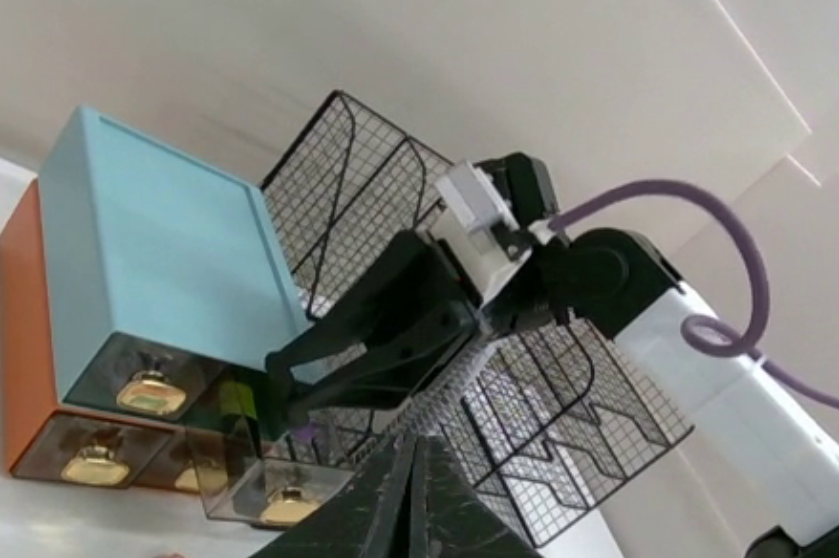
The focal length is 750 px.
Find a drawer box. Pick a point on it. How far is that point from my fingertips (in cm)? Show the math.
Where the fingertips would meet: pixel (409, 449), depth ≈ 14.9 cm
Drawer box: pixel (172, 291), depth ≈ 47.6 cm
Ahead = object depth − fingertip depth = 47.6 − 14.9 = 32.7 cm
Right of the fingertips ≈ -16.4 cm
Down from the fingertips ≈ -6.5 cm
Distance = √(ahead² + right² + down²) = √(32.7² + (-16.4)² + (-6.5)²) = 37.2 cm
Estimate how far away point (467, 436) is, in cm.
95.1
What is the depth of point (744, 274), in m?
1.036
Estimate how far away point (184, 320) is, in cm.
46.4
